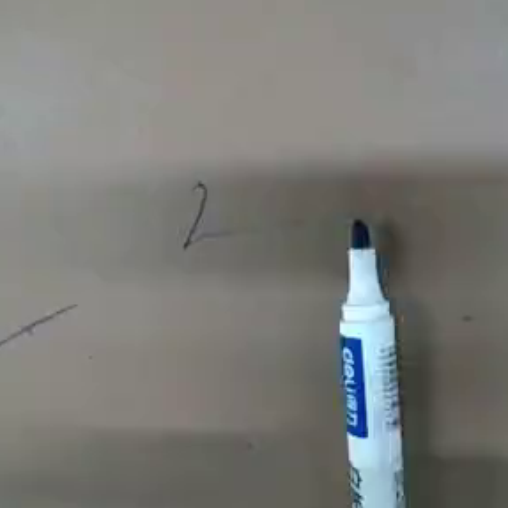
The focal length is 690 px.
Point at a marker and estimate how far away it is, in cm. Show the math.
Position in the image: (376, 492)
Edge pixels: (348, 454), (402, 451)
Size in pixels = sqrt((402 - 348)^2 + (454 - 451)^2) = 54 px
Actual size: about 1.4 cm
Distance = focal length * actual size / size in pixels = 690 * 1.4 / 54 = 17.9 cm
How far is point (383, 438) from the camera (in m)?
0.173
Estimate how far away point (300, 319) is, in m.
0.199
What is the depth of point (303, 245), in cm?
19.4
